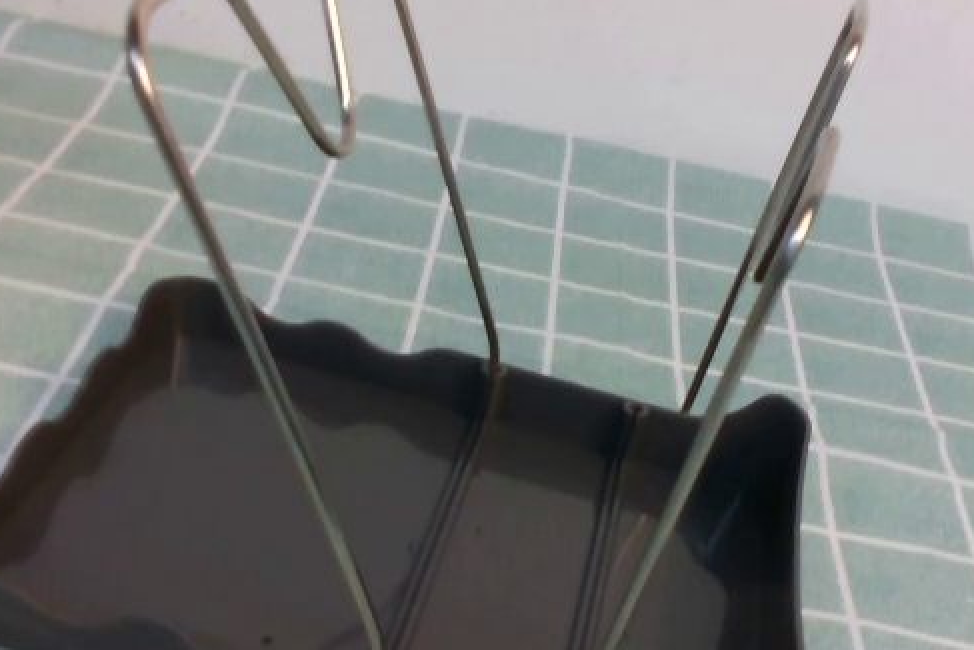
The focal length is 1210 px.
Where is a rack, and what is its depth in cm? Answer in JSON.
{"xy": [211, 643], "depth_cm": 29.7}
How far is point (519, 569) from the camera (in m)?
0.37
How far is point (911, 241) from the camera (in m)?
0.63
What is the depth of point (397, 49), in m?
0.59
